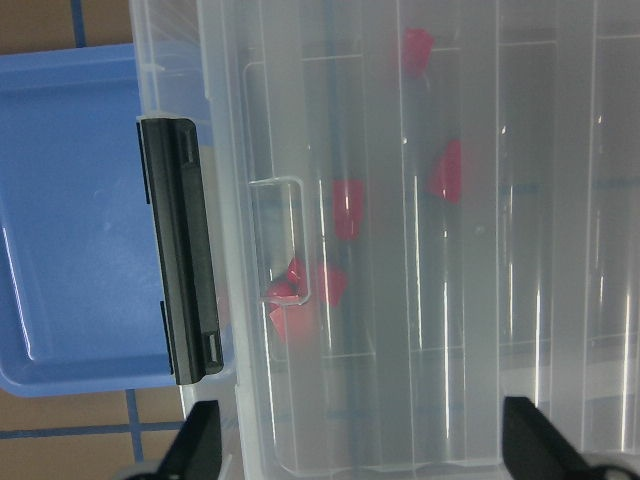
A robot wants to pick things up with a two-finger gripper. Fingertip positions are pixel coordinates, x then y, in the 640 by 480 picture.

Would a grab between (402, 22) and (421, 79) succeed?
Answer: Yes

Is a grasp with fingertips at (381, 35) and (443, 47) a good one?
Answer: Yes

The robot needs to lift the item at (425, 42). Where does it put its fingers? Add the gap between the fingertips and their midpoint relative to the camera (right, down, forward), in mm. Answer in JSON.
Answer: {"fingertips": [[390, 60], [437, 47]], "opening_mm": 44, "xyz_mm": [83, -172, 424]}

